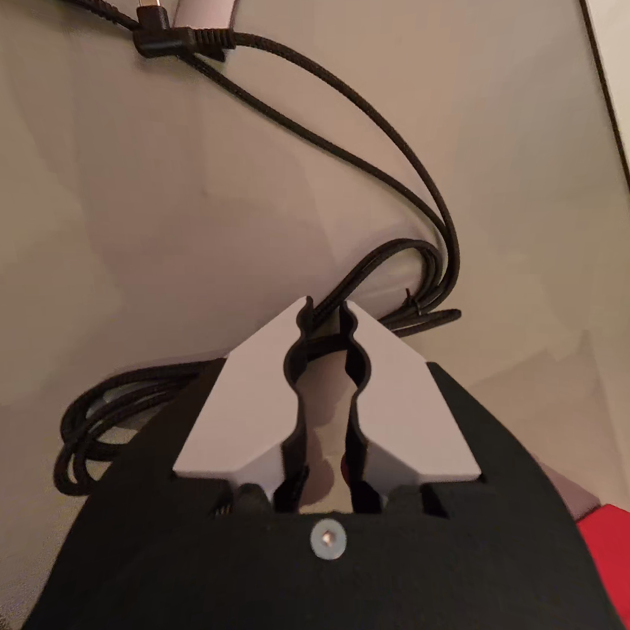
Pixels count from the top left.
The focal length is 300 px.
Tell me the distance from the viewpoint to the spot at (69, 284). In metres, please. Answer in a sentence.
The spot at (69, 284) appears at a camera distance of 0.134 metres.
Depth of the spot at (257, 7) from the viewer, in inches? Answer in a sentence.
The camera sees the spot at (257, 7) at a depth of 5.9 inches.
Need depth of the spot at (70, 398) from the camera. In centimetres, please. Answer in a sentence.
The camera is separated from the spot at (70, 398) by 13.3 centimetres.
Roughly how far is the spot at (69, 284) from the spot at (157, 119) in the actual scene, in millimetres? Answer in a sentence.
The segment joining the spot at (69, 284) and the spot at (157, 119) has a length of 81 millimetres.
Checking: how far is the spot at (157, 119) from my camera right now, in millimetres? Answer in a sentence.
The camera sees the spot at (157, 119) at a depth of 141 millimetres.
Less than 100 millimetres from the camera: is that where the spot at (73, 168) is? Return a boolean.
false
